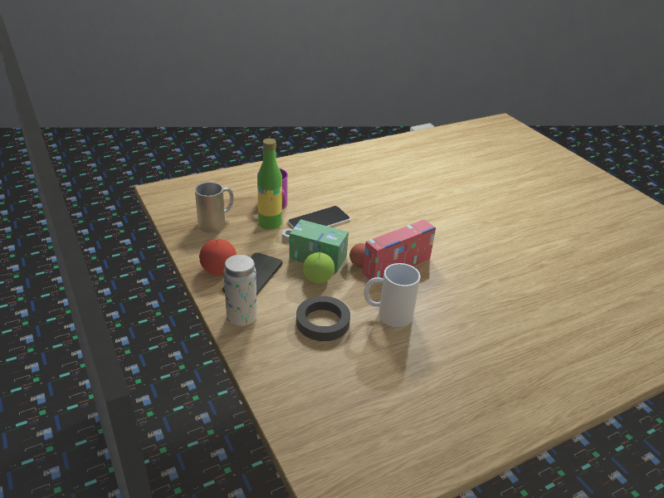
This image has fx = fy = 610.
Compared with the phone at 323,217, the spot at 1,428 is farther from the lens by 0.43 meters.
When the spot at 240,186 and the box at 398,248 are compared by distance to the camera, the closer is the box at 398,248.
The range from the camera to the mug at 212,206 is 1.48 meters.
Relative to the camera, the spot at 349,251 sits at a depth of 1.49 meters.
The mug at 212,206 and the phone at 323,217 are 0.29 meters apart.
